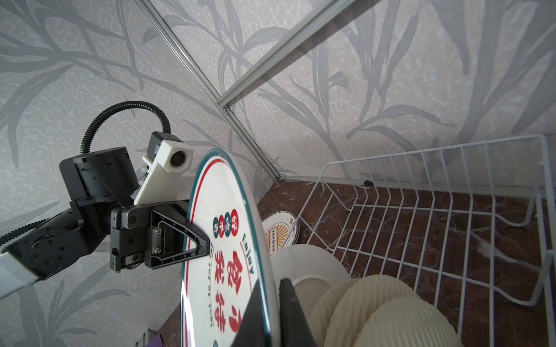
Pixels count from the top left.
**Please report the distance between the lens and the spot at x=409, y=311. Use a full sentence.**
The camera sees the spot at x=409, y=311 at a depth of 198 millimeters.

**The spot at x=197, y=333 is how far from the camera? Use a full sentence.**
The spot at x=197, y=333 appears at a camera distance of 188 millimeters.

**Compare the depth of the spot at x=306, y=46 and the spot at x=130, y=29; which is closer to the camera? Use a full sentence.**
Out of the spot at x=306, y=46 and the spot at x=130, y=29, closest to the camera is the spot at x=306, y=46.

